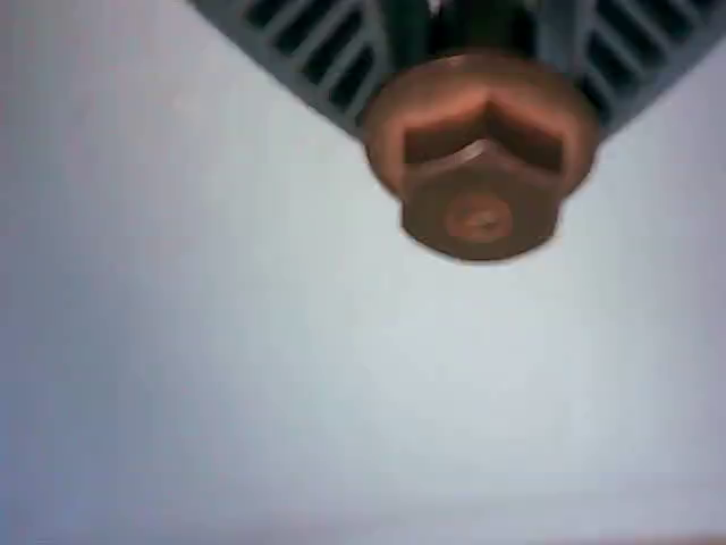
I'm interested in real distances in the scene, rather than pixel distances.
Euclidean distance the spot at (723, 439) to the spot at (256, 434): 235mm
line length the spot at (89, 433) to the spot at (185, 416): 48mm
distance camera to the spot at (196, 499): 254mm
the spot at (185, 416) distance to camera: 261mm
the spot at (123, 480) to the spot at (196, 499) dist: 38mm
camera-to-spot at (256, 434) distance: 260mm
